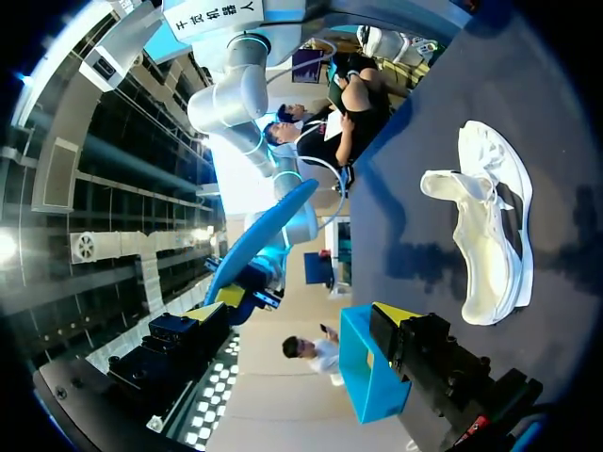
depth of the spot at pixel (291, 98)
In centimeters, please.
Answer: approx. 215.6 centimeters
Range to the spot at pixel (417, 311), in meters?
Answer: approx. 0.428 meters
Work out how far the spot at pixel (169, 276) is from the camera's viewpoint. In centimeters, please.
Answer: approx. 476.7 centimeters
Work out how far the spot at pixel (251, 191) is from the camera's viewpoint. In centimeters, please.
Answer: approx. 203.3 centimeters
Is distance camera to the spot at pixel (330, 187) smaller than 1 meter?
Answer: no
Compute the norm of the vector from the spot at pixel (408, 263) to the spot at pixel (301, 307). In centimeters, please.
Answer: approx. 238.0 centimeters
